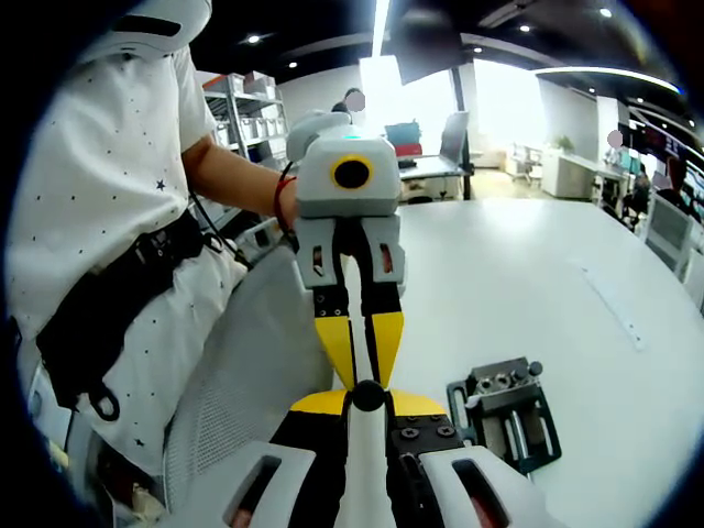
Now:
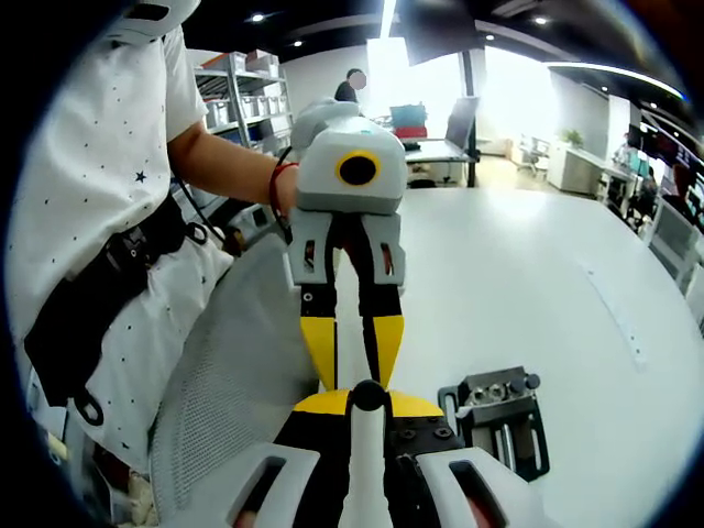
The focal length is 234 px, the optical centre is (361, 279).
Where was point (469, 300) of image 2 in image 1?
[470, 302]
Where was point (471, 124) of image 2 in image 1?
[463, 139]
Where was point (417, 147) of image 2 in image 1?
[413, 165]
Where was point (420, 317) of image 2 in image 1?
[423, 317]
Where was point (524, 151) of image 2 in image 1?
[517, 161]
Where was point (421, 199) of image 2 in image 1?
[419, 213]
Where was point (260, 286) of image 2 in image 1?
[272, 295]
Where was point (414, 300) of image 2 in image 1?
[418, 305]
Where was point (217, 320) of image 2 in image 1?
[233, 325]
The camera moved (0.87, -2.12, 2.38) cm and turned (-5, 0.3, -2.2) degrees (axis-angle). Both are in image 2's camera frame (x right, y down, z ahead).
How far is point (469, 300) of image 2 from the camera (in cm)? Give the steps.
Match in image 1: (470, 302)
Lens distortion: too large to triangulate
Depth ~ 37.1 cm
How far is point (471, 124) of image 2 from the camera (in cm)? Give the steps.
Match in image 1: (463, 139)
Lens distortion: too large to triangulate
Depth ~ 63.6 cm
